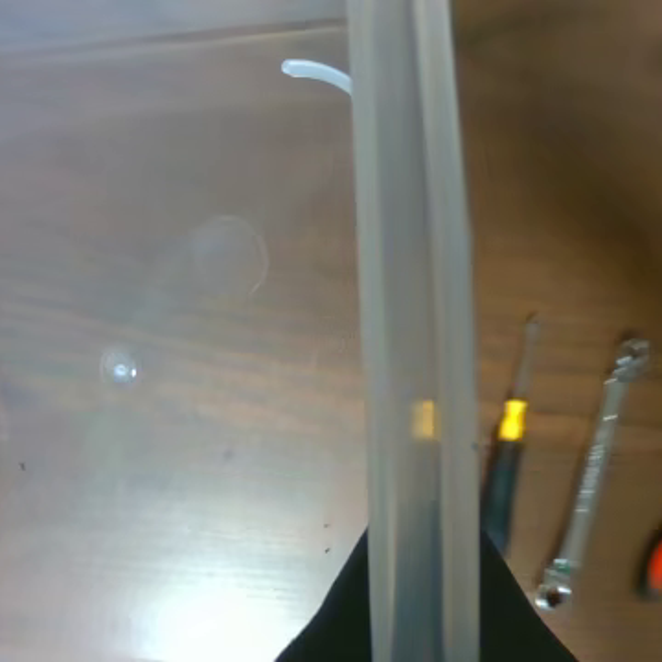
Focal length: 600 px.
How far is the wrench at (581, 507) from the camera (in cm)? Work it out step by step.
Actual size: about 17.2 cm
Edges: (548, 609), (637, 338)
Size in pixels = sqrt((637 - 548)^2 + (609 - 338)^2) = 285 px
Depth = focal length * actual size / size in pixels = 600 * 17.2 / 285 = 36.2 cm
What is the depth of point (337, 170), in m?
0.36
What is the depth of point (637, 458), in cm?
36.5
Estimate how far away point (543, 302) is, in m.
0.37
